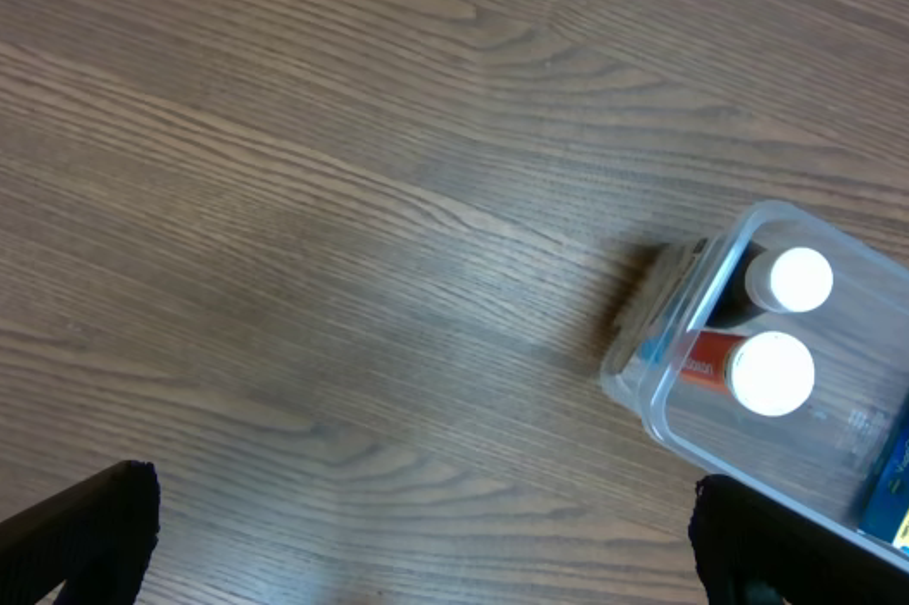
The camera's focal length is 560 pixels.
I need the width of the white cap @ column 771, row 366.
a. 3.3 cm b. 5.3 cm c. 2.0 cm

a. 3.3 cm

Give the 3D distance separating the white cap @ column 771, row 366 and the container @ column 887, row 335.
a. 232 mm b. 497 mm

a. 232 mm

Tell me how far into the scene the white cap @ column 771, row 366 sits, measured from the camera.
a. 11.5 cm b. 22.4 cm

b. 22.4 cm

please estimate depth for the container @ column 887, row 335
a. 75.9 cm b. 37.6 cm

b. 37.6 cm

